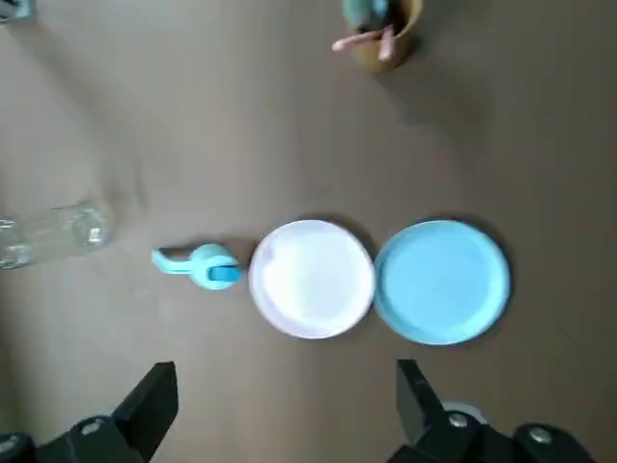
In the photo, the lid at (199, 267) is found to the left of the gripper.
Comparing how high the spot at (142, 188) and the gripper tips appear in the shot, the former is higher.
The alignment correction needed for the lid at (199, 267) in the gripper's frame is 15.2 centimetres left and 3.9 centimetres down.
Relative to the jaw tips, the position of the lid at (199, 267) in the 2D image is higher.
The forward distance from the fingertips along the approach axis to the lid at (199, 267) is 37.8 centimetres.
